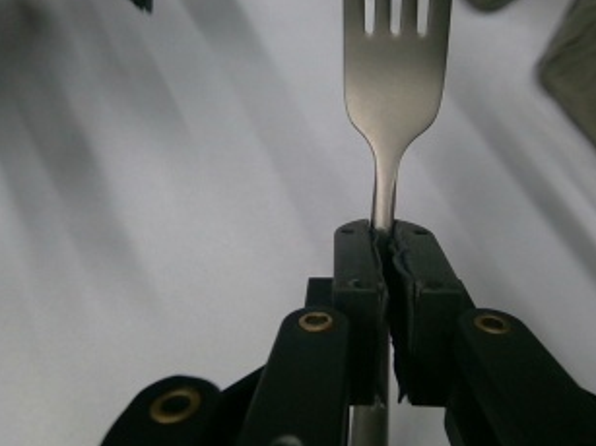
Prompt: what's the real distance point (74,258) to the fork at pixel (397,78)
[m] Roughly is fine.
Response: 0.15

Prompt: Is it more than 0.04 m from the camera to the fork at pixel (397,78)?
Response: Yes

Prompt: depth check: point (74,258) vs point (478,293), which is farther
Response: point (74,258)

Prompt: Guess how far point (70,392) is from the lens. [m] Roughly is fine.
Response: 0.17

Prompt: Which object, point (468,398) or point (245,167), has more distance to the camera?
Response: point (245,167)

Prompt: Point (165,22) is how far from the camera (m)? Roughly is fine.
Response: 0.20

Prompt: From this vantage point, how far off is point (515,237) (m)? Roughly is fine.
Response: 0.14

